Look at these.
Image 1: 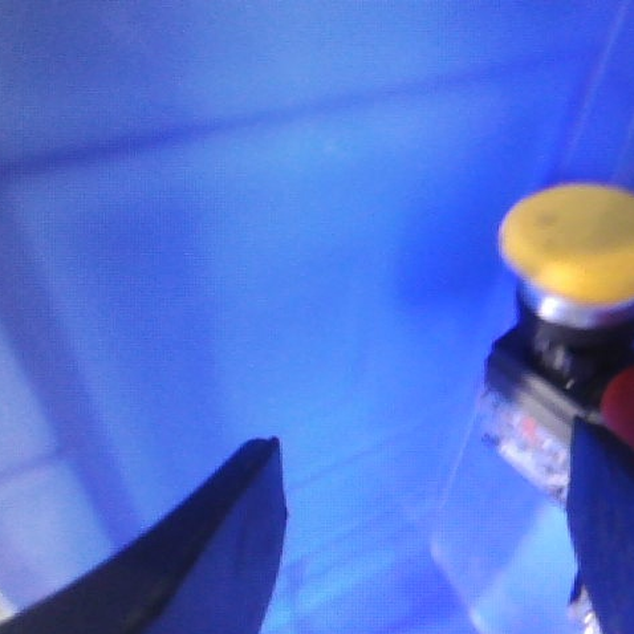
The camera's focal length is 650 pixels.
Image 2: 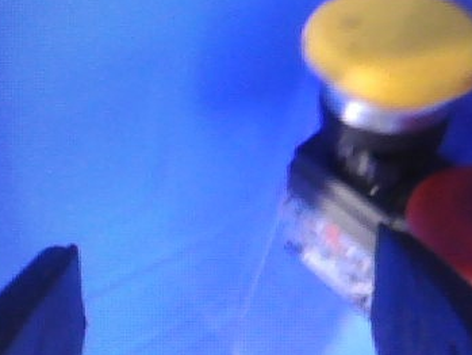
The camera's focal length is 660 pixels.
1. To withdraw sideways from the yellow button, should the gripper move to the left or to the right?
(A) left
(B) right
(A) left
